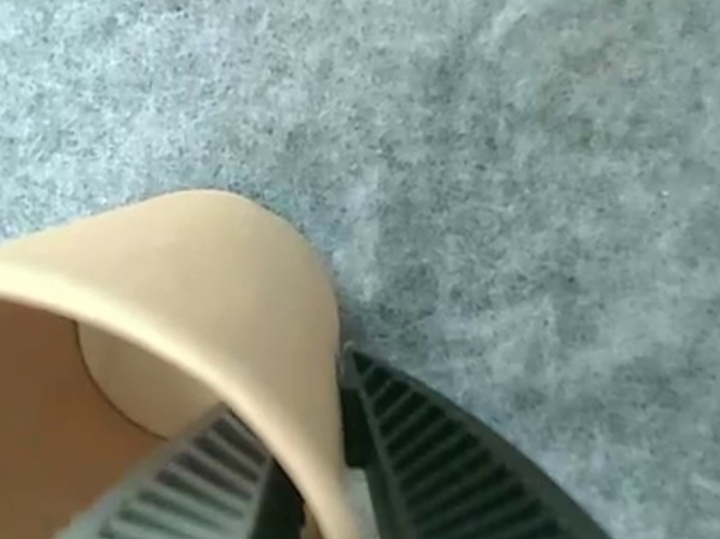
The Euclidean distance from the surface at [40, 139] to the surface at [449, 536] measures 12.8cm.
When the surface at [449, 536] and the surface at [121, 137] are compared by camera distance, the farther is the surface at [121, 137].
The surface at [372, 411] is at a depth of 10.9cm.
